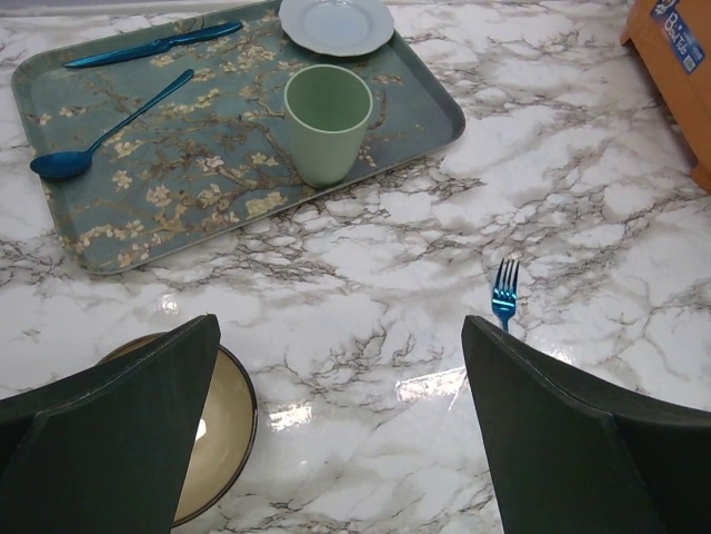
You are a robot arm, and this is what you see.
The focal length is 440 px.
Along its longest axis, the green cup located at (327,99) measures 11.1 cm.
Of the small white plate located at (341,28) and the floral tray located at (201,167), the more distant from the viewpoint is the small white plate.
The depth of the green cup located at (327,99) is 41.5 cm.
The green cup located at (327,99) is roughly 6.7 cm across.
